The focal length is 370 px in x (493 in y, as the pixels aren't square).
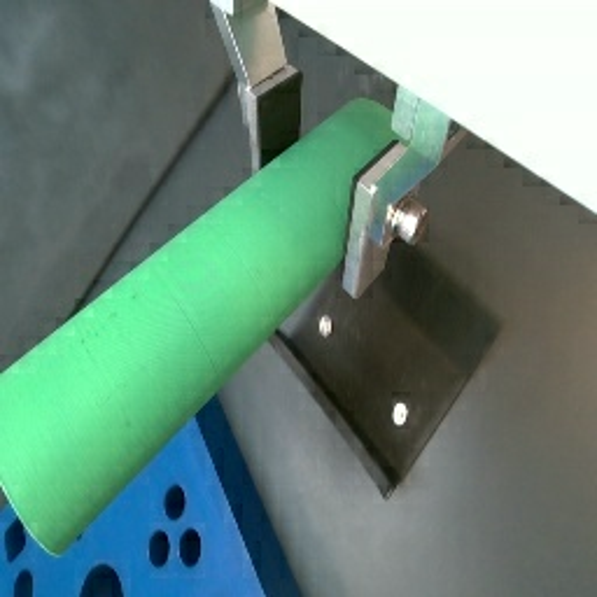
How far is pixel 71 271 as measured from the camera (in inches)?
15.52

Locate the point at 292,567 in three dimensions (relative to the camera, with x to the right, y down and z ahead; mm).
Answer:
(1, 152, 275)

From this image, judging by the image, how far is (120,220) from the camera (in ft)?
1.300

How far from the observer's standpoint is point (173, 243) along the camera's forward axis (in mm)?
125

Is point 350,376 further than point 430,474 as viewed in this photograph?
Yes

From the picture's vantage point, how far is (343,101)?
0.346 meters

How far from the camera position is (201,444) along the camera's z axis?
26.7 cm

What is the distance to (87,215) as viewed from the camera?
1.268ft

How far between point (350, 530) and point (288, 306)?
0.189 metres

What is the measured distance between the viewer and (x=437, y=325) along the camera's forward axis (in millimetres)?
259

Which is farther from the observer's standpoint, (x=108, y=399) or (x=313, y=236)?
(x=313, y=236)

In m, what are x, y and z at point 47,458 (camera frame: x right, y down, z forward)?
(-0.061, 0.030, 0.091)

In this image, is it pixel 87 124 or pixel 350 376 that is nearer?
pixel 350 376

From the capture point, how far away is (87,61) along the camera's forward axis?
356 millimetres

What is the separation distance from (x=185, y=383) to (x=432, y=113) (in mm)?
93

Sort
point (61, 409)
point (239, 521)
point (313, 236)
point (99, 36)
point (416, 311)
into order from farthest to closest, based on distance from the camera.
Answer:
point (99, 36)
point (416, 311)
point (239, 521)
point (313, 236)
point (61, 409)

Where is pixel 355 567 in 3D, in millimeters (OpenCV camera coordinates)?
(46, 144, 261)

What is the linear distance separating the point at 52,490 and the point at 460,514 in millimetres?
244

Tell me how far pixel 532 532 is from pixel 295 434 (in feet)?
0.547

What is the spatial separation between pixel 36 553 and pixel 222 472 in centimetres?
17.6

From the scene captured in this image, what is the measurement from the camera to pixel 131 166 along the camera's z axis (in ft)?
1.273

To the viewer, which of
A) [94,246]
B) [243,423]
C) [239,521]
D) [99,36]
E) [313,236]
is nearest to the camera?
[313,236]

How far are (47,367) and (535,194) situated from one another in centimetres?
31.1
